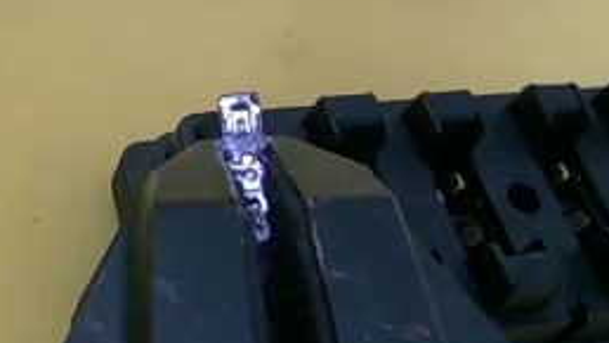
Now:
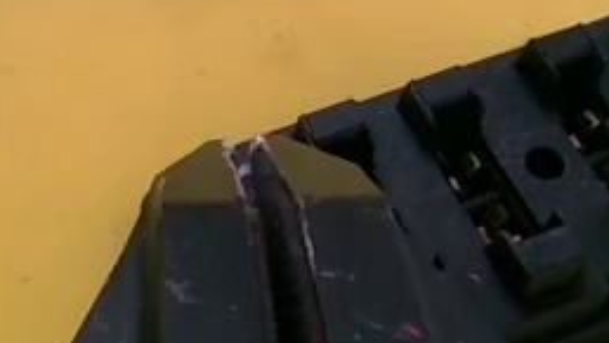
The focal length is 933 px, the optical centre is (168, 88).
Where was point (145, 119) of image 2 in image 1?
[158, 88]
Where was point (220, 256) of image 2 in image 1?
on the gripper
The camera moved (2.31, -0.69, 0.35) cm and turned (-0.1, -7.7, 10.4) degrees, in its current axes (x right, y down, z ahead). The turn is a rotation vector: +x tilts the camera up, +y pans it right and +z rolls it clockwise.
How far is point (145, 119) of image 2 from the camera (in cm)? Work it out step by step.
Same point in image 1: (158, 88)
Lens distortion: small
Without the rotation = (158, 88) rotated by (0.1, 7.7, -10.4) degrees = (283, 77)
Disparity in x = 283 - 145 = 138 px
Pixels from centre = 283 - 168 = 115 px
Depth = (focal length · move right - pixels from centre · move ahead) / disparity = (933 · 2.31 - 115 · 0.35) / 138 = (2155.23 - 40.25) / 138 = 2114.98 / 138 = 15.3 cm
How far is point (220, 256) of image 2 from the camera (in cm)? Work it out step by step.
Same point in image 1: it moves with the camera, so can't triangulate
Depth by eye ≈ 7.2 cm
